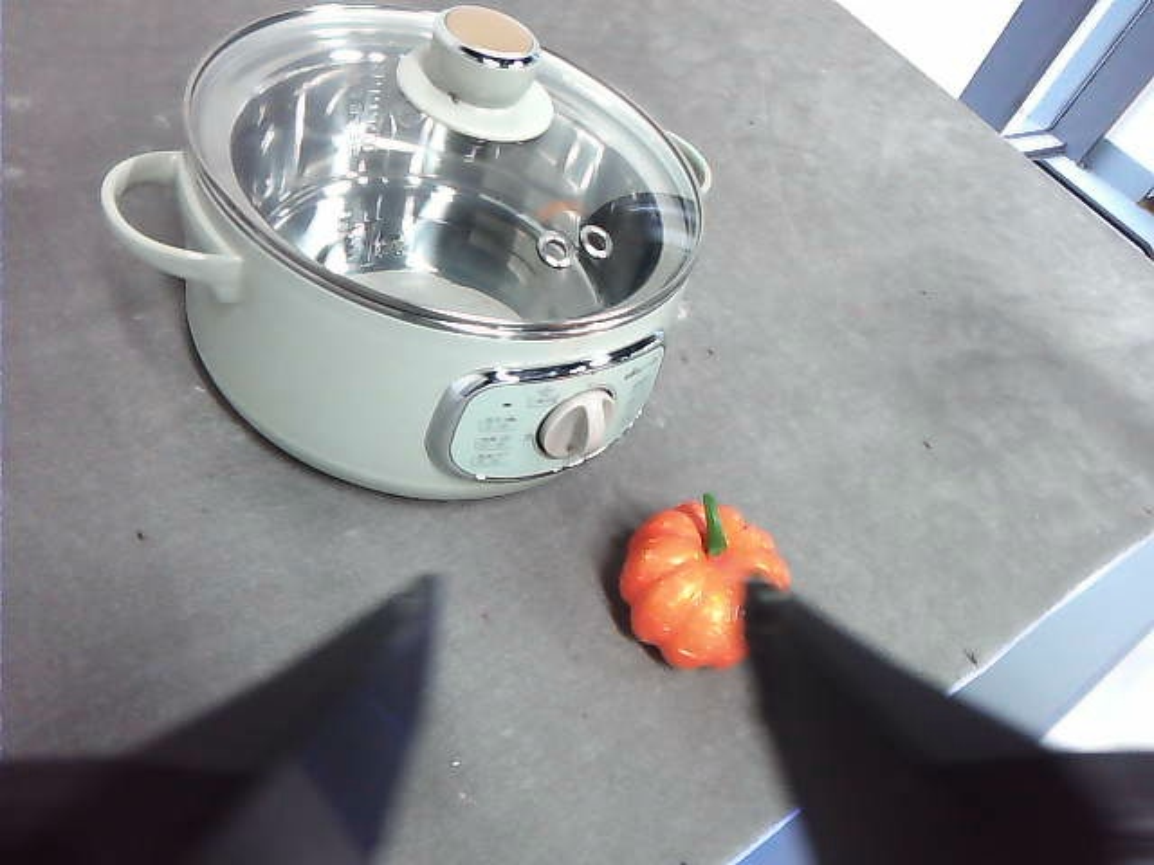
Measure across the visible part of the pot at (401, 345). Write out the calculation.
Actual size ~ 24.7 cm
Opposite edges: (188, 84), (642, 407)
Size in pixels = sqrt((642 - 188)**2 + (407 - 84)**2) = 557 px
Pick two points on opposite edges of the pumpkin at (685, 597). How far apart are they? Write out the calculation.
Actual size ~ 8.1 cm
Opposite edges: (654, 649), (738, 514)
Size in pixels = sqrt((738 - 654)**2 + (649 - 514)**2) = 159 px
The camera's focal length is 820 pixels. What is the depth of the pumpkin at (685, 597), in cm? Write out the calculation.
Depth = focal length * actual size / size in pixels = 820 * 8.1 / 159 = 41.8 cm
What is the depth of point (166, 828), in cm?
6.2
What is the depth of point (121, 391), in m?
0.414
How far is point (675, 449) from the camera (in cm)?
49.9
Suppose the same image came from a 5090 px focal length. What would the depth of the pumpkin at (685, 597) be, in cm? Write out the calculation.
Depth = focal length * actual size / size in pixels = 5090 * 8.1 / 159 = 259.3 cm
